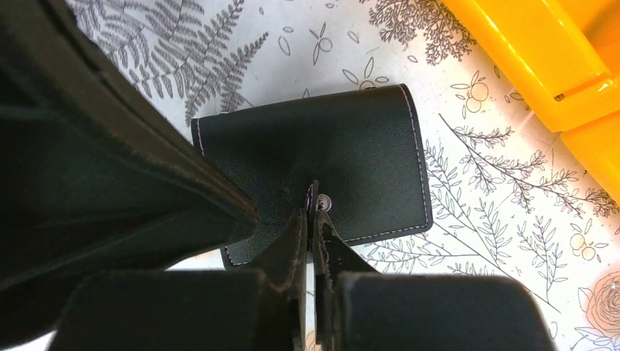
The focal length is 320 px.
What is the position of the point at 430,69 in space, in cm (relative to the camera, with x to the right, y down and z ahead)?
(6.2, -5.8, 16.7)

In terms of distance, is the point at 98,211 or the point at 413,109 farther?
the point at 413,109

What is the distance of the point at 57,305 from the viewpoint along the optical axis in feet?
0.261

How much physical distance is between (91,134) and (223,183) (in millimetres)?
49

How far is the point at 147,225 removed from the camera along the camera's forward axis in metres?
0.085

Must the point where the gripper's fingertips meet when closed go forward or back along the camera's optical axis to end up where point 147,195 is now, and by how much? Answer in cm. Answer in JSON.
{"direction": "back", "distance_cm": 6.9}

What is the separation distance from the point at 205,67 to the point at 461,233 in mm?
164

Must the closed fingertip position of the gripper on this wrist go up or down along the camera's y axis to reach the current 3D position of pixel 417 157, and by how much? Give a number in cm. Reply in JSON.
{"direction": "up", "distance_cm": 2.9}

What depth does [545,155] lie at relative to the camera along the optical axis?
0.578 ft

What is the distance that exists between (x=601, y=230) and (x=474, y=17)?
150 millimetres

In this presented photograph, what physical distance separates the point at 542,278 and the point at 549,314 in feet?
0.076

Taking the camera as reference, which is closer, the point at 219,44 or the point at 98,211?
the point at 98,211

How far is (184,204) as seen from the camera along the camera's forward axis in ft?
0.295

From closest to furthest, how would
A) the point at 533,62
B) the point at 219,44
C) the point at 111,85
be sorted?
the point at 111,85
the point at 533,62
the point at 219,44

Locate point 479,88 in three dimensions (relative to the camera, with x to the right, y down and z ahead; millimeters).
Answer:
(90, -49, 170)

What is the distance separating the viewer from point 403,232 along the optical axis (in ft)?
0.519

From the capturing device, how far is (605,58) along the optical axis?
14.1cm

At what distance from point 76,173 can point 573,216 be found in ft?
0.763

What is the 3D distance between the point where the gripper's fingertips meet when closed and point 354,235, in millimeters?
25

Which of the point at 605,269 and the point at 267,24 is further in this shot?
the point at 605,269

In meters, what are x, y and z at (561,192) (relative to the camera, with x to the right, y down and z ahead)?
(0.142, 0.008, 0.179)

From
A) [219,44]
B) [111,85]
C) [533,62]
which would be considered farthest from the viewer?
[219,44]

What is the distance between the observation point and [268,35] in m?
0.159

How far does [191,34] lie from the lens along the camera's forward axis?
15.7 cm

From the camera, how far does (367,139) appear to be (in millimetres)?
152

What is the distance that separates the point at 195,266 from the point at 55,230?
0.340 ft

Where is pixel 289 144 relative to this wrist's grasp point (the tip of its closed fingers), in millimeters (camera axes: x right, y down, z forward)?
(-11, -35, 1)
